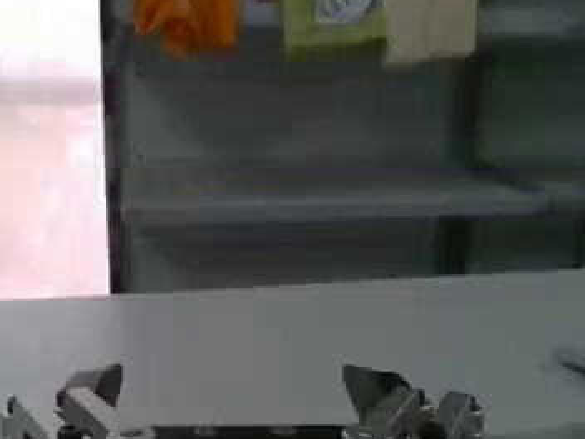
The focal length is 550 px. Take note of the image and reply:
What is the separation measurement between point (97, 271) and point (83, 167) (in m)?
0.320

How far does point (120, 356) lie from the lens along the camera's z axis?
1.302ft

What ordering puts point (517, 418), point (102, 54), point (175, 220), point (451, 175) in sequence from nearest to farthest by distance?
point (517, 418)
point (175, 220)
point (102, 54)
point (451, 175)

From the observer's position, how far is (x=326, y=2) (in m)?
1.018

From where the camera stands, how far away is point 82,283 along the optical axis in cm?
157.9

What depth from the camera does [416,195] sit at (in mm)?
1213

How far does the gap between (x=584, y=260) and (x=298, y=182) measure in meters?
0.600

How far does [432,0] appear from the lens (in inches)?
42.64

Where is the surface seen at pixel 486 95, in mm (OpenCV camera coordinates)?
(473, -307, 1478)

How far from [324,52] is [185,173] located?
0.421 meters

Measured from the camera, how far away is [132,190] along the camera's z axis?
110.0 cm

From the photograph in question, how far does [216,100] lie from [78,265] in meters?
0.652

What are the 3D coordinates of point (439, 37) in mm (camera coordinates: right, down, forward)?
(268, -340, 1099)

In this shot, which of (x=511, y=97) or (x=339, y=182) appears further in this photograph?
(x=511, y=97)

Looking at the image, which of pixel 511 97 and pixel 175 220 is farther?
pixel 511 97

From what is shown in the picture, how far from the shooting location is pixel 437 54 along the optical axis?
1.106 meters

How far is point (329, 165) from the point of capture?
140.6 cm

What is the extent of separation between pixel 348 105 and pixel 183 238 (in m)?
0.548

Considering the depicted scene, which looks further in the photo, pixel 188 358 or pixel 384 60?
pixel 384 60

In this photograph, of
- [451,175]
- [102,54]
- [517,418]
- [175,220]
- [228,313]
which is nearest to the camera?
[517,418]

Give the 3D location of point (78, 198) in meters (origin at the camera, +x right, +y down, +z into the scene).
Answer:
(-0.616, -0.061, 1.512)

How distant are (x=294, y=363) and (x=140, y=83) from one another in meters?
1.050

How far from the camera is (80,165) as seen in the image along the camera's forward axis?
1.487 meters
